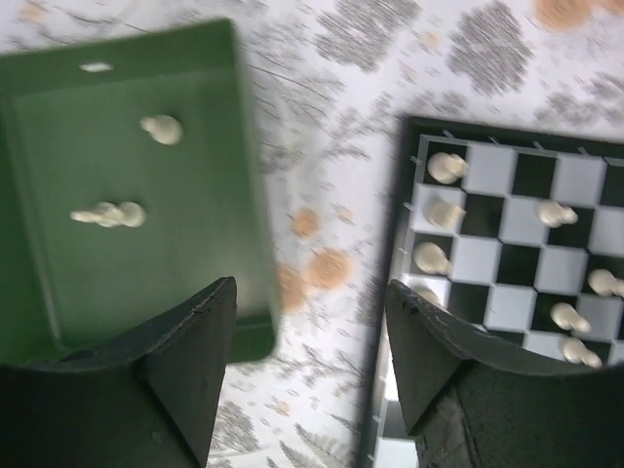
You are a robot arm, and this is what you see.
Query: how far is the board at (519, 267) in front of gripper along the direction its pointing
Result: 7.7 cm.
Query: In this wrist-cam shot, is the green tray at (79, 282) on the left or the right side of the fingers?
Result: Left.
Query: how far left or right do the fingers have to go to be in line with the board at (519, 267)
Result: 14.8 cm right.
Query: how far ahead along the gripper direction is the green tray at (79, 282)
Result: 7.6 cm.
